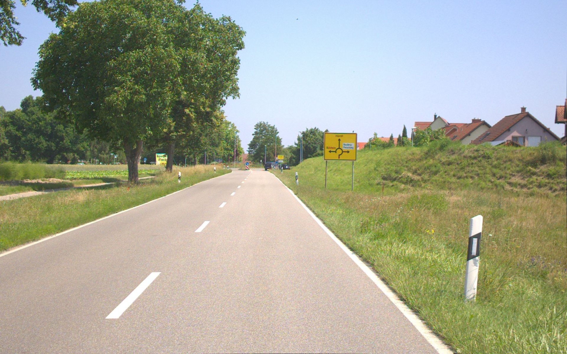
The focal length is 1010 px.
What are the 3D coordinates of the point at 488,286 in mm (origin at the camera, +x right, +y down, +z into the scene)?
(2123, 1157, 10410)

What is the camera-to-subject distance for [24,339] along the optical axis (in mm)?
8557

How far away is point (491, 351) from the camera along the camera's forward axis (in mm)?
7502

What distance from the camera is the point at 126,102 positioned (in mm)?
52748

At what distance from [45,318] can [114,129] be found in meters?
50.1

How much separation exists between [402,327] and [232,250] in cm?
805

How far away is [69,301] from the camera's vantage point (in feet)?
35.7

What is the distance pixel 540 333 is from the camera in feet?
27.6

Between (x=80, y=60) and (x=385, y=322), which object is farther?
(x=80, y=60)

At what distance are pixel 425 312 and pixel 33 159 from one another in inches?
2539

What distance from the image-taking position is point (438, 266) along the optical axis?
1302 cm

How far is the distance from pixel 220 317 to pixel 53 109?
52802mm

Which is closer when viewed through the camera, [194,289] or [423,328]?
[423,328]

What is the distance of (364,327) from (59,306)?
3262 mm

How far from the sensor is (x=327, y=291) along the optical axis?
1197 centimetres

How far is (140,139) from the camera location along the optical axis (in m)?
58.7

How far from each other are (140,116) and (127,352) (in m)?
47.9

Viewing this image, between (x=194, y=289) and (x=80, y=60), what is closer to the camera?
(x=194, y=289)

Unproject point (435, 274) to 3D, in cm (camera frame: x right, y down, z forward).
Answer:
(189, 123, 1243)

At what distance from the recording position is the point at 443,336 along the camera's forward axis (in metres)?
8.87

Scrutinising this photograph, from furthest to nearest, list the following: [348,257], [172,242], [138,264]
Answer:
[172,242] → [348,257] → [138,264]

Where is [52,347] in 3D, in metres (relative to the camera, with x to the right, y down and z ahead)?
(-1.87, 1.41, 8.25)

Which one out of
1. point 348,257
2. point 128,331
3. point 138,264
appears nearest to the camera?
point 128,331
